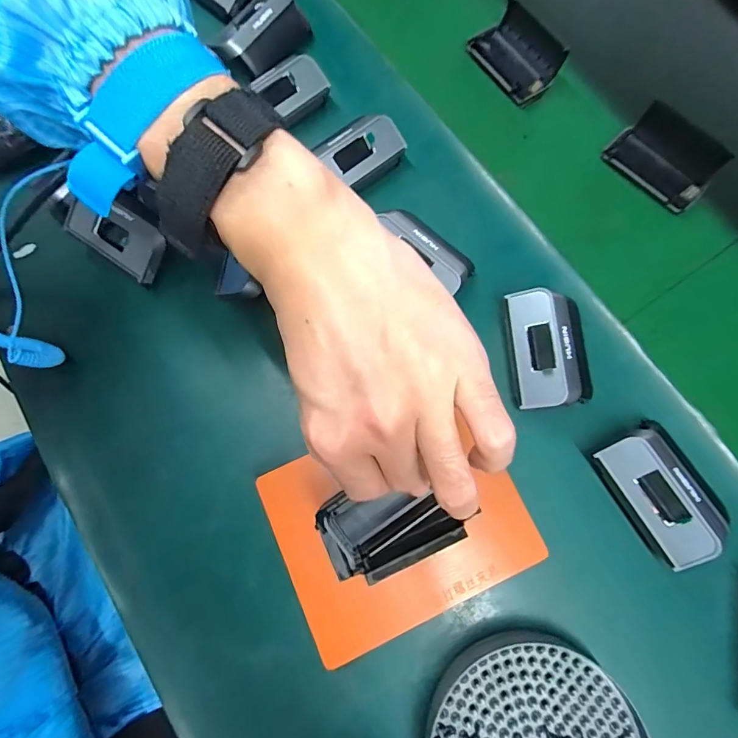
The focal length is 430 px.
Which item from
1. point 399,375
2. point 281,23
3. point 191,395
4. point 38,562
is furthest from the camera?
point 38,562

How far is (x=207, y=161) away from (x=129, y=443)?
0.210m

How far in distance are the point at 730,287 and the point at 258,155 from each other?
0.343 metres

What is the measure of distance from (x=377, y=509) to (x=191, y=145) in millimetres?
196

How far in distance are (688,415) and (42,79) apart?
0.360 metres

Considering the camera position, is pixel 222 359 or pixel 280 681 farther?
pixel 222 359

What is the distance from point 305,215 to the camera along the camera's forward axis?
168mm

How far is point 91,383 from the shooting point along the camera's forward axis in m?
0.299

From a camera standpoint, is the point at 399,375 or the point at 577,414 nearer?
the point at 399,375

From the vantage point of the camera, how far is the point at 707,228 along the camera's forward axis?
1.006ft

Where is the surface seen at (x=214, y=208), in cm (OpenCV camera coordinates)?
(-6.0, -6.3, 16.6)

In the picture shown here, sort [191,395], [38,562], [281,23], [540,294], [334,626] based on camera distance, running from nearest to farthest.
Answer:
[334,626]
[540,294]
[191,395]
[281,23]
[38,562]

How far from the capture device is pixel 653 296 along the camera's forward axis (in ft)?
0.991

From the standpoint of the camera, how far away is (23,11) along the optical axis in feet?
0.455

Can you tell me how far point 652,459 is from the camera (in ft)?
0.793

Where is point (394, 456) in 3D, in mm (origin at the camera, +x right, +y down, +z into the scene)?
(11, 35, 174)

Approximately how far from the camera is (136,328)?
0.304 meters

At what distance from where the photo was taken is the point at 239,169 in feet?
0.529

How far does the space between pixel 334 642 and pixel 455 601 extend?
70mm

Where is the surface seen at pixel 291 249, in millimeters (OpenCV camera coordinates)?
(-30, -47, 169)

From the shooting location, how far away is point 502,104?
13.40 inches

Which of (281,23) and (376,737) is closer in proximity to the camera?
(376,737)

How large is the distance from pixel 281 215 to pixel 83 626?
0.373 m
